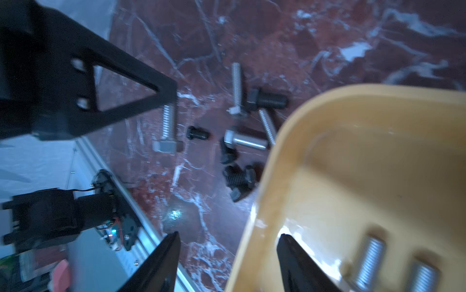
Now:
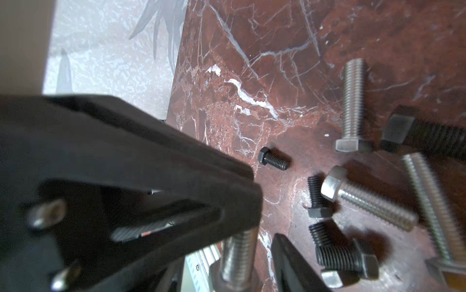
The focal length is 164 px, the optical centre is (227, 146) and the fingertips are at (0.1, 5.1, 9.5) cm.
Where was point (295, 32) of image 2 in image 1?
[205, 46]
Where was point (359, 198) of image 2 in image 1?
[244, 141]
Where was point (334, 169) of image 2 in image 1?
[231, 127]
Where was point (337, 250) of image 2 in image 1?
[236, 174]
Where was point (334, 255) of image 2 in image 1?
[235, 177]
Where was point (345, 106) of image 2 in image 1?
[233, 90]
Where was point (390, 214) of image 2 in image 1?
[257, 144]
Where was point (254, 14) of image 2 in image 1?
[177, 30]
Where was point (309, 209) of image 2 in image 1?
[222, 159]
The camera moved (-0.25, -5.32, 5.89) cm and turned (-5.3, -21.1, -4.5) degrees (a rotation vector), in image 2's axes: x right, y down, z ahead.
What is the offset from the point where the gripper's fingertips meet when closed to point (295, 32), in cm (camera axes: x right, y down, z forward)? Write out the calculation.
Match in image 1: (205, 46)
Lens distortion: small
Corrected for the turn = (205, 46) rotated by (5.3, 21.1, 4.5) degrees = (276, 21)
Disparity in x = 276 - 295 = -19 px
Pixels from centre = 276 - 227 = 49 px
Depth = (focal length * move right - pixels from centre * move ahead) / disparity = (164 * (-0.25) - 49 * 5.89) / (-19) = (-41 - 288.61) / (-19) = -329.61 / (-19) = 17.3 cm
Right of the camera ~ 7.2 cm
Down from the camera ~ -11.2 cm
Offset = (right, down, depth) - fingertips = (7.2, -11.2, 17.3) - (0.1, 5.1, 9.5) = (7.1, -16.3, 7.8) cm
Between the fingers? no
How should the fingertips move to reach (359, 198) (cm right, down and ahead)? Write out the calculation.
Match in image 1: (244, 141)
Lens distortion: small
Corrected for the turn = (244, 141) rotated by (5.3, 21.1, 4.5) degrees = (312, 128)
Disparity in y = 128 - 198 = -70 px
Pixels from centre = 128 - 146 = -18 px
Depth = (focal length * move down - pixels from centre * move ahead) / disparity = (164 * (-5.32) - (-18) * 5.89) / (-70) = (-872.48 - (-106.02)) / (-70) = -766.46 / (-70) = 10.9 cm
Right of the camera ~ 8.8 cm
Down from the camera ~ 3.2 cm
Offset = (right, down, depth) - fingertips = (8.8, 3.2, 10.9) - (0.1, 5.1, 9.5) = (8.7, -1.9, 1.4) cm
Between the fingers? no
